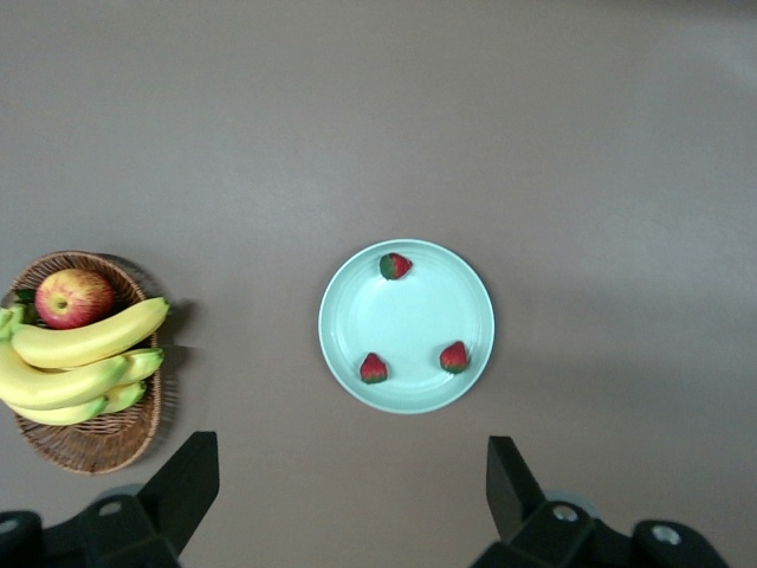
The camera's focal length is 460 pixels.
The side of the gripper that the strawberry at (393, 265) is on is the right.
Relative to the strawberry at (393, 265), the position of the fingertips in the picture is lower.
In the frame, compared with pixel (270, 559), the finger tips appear higher.
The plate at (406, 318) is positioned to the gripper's right.
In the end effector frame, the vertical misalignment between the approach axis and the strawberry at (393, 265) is 5.8cm up.
